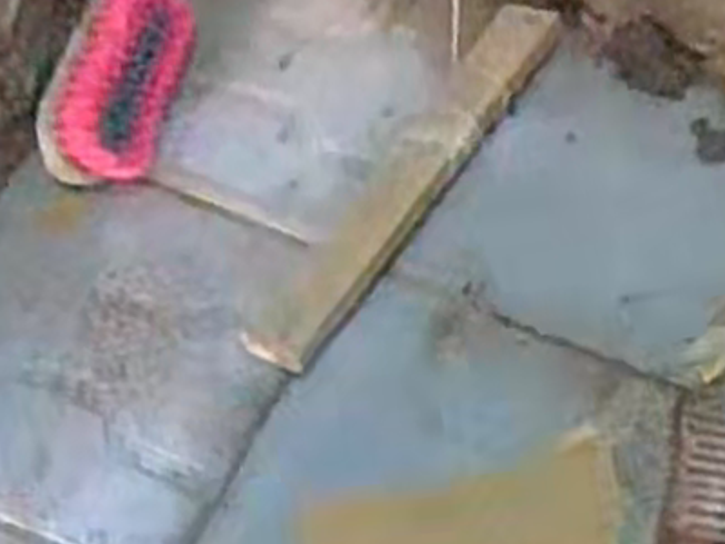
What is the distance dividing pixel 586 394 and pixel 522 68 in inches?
7.89

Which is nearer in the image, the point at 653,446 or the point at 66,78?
the point at 653,446

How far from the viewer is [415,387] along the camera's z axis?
2.190 ft

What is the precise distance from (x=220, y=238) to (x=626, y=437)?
24.0cm

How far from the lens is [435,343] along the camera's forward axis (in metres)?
0.68

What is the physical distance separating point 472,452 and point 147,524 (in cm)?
16.0

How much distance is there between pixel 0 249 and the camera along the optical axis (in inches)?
29.21

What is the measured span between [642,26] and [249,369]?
1.017 ft

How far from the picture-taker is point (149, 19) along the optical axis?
750 millimetres

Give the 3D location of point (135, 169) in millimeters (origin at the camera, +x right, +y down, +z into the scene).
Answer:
(-120, -54, 725)

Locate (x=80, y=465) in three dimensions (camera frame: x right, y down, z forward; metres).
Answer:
(-0.137, 0.095, 0.665)

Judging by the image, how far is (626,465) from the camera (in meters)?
0.64

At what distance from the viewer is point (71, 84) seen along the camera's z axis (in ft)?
2.37

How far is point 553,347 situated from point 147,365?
207 millimetres

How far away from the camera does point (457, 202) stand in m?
0.72

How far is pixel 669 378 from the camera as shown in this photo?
67.0cm

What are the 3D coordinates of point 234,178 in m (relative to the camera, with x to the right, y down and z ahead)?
(-0.069, -0.051, 0.742)

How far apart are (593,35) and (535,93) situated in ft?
0.19

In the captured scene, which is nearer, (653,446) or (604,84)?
(653,446)

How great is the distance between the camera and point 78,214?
748 mm

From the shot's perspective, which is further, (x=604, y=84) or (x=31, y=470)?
(x=604, y=84)
